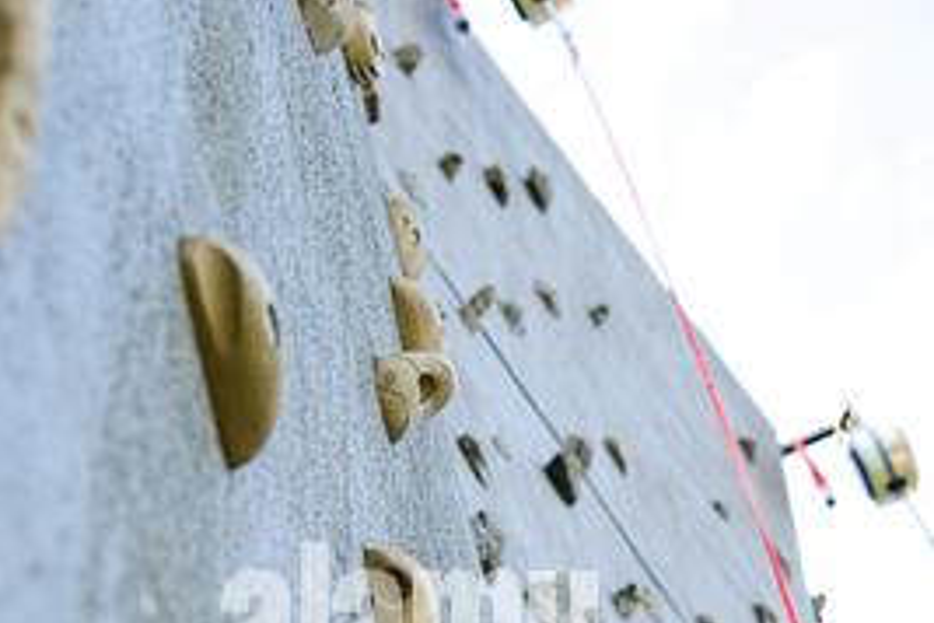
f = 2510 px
Q1. How far off is the beige climbing hold at (236, 344) from whoever took this picture?
[1] 3.34 m
[2] 1.52 m
A1. [2]

